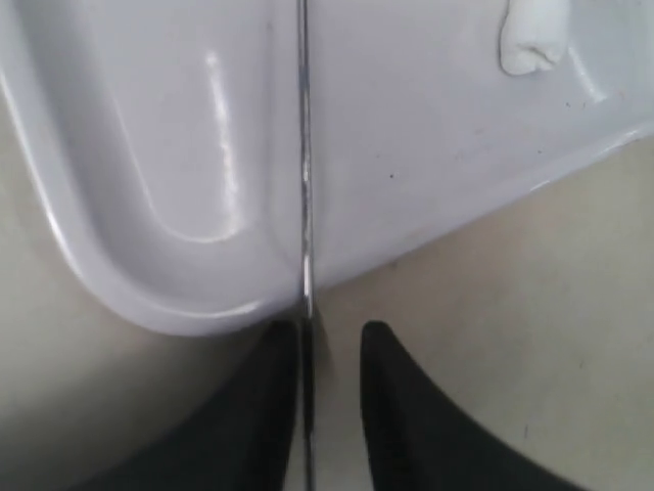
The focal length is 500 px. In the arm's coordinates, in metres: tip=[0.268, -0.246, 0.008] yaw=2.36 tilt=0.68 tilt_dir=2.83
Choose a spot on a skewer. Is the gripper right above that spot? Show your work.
Skewer: at (304, 152)
Spot straight below the gripper: (306, 344)
Gap right in the image ~ 0.000 m
Gap up in the image ~ 0.049 m
Image right, in the arm's axes = (cos(yaw), sin(yaw)) = (cos(2.36), sin(2.36)) = (-0.710, 0.704)
Image up, in the arm's axes = (-sin(yaw), cos(yaw)) = (-0.704, -0.710)
Move = gap right * image right + gap up * image up = 0.000 * (-0.710, 0.704) + 0.049 * (-0.704, -0.710) = (-0.034, -0.035) m
New position = tip + move = (0.268, -0.246) + (-0.034, -0.035) = (0.234, -0.281) m
Distance to move = sqrt((-0.034)**2 + (-0.035)**2) = 0.049 m
Lined up (within 0.02 m)? 0.049 >= 0.02, so no
